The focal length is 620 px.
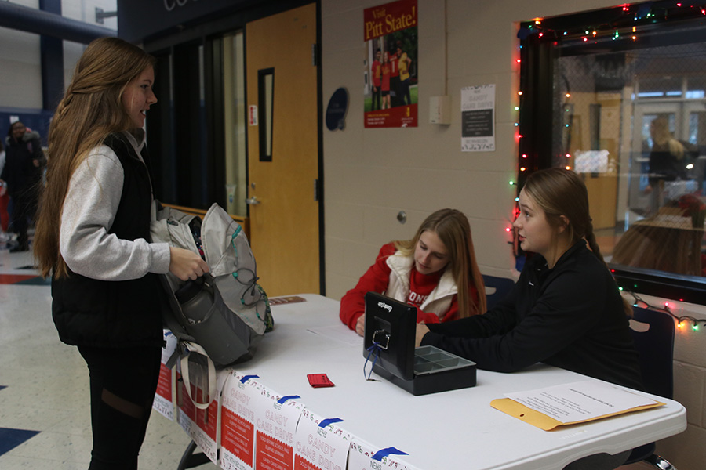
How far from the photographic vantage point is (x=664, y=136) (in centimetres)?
234

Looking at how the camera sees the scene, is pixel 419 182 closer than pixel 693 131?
No

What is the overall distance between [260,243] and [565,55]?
8.80ft

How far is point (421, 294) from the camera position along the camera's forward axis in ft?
7.32

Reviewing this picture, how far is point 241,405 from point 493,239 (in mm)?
1546

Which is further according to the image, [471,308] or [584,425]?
[471,308]

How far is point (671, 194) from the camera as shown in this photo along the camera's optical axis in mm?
2340

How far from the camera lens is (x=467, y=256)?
85.8 inches

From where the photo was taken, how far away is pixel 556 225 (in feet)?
5.46

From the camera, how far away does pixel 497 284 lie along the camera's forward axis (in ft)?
8.11

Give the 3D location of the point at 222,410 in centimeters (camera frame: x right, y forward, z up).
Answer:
(-35, 167, -47)

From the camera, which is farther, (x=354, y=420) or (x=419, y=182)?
(x=419, y=182)

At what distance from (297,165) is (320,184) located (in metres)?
0.31

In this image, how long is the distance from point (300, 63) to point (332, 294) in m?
1.51

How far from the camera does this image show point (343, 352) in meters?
1.82

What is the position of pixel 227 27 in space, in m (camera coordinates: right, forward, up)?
(-0.98, 4.83, 1.63)

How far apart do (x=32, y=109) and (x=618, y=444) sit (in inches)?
416

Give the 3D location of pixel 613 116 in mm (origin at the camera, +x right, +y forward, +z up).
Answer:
(1050, 2486, 478)

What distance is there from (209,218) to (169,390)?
0.64m

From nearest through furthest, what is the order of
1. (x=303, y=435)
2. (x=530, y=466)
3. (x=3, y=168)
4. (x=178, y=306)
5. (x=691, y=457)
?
1. (x=530, y=466)
2. (x=303, y=435)
3. (x=178, y=306)
4. (x=691, y=457)
5. (x=3, y=168)

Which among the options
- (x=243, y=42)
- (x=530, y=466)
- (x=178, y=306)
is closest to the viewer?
(x=530, y=466)

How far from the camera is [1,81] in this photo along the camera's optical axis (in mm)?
9359

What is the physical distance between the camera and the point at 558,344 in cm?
160
